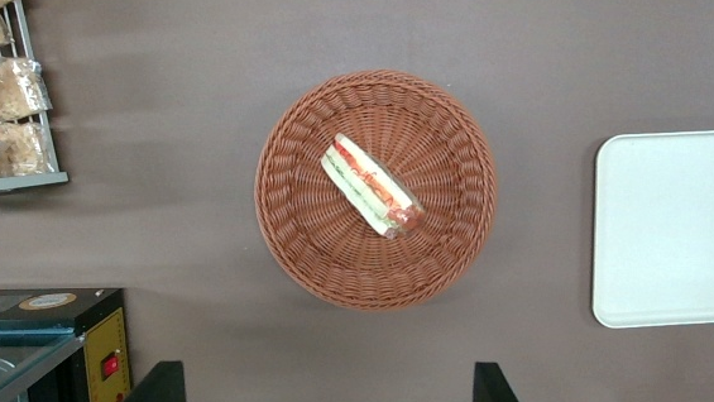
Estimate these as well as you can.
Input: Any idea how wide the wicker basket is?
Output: About 276 mm
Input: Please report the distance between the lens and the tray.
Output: About 633 mm
